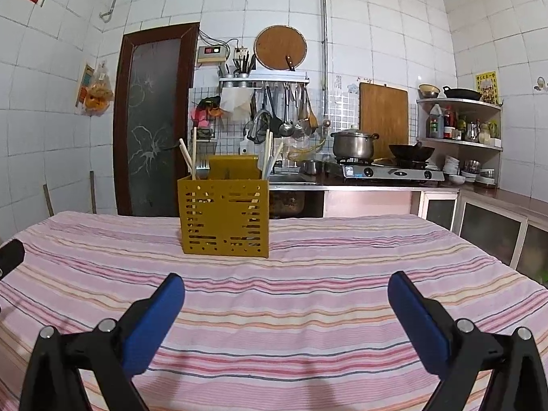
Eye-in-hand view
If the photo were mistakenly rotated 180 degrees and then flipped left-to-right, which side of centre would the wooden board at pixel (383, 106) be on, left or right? right
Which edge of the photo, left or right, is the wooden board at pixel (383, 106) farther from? left
